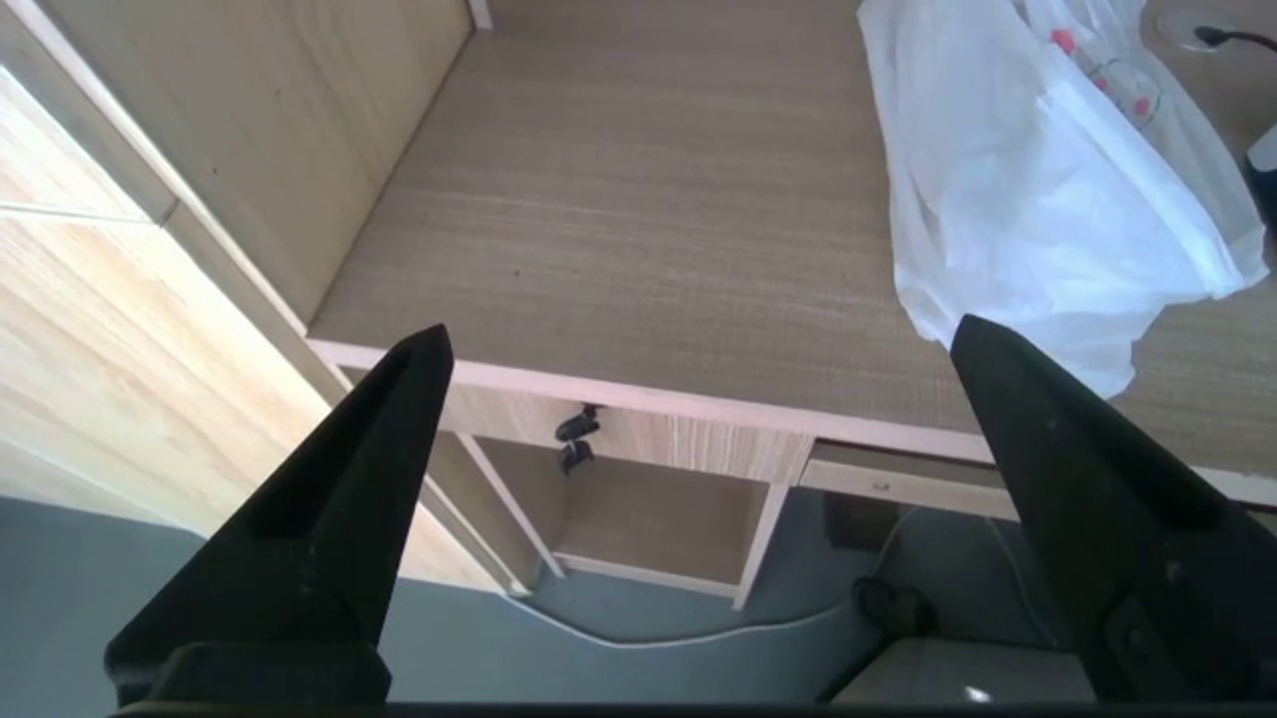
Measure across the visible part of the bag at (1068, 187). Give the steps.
True size ≈ 19.4 cm
Endpoints: (891, 213), (1237, 163)
Apparent size = √((1237 - 891)² + (213 - 163)²) = 350 px
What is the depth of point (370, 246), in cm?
43.3
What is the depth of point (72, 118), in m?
0.254
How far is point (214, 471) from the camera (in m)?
0.640
